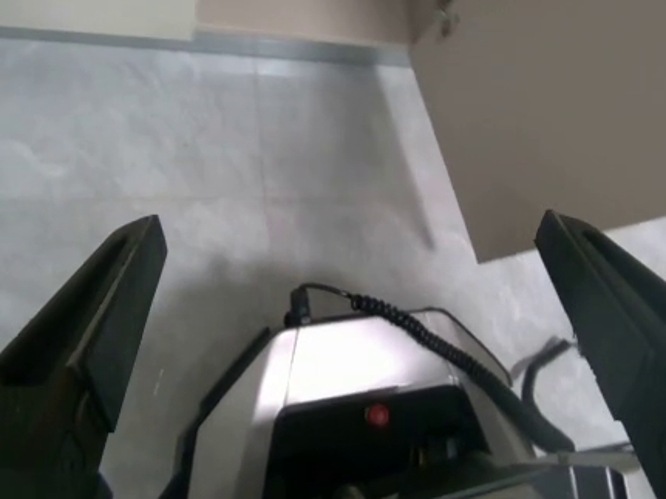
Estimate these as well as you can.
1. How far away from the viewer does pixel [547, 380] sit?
Somewhere near 102.1 cm.
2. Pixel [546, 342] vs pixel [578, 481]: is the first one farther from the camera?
Yes.
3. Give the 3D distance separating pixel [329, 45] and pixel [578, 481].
The distance is about 71.0 cm.
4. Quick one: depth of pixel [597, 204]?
Depth: 62.9 cm.
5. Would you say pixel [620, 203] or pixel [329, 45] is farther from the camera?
Pixel [329, 45], by depth.
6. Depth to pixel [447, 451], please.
The camera is 65.0 cm from pixel [447, 451].
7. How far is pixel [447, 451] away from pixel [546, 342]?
Looks like 49.0 cm.
